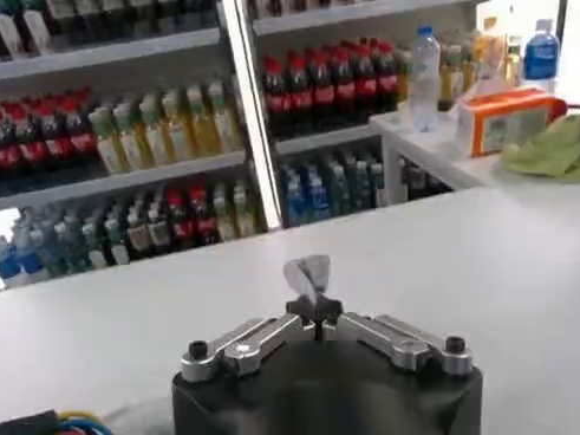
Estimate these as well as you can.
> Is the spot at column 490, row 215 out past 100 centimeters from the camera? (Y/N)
N
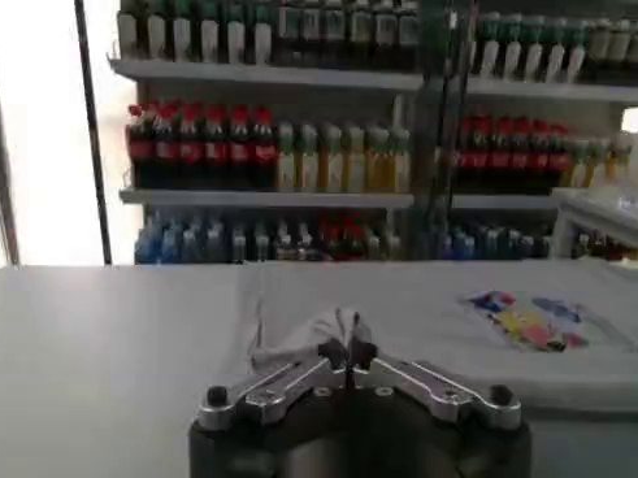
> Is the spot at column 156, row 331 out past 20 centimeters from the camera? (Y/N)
Y
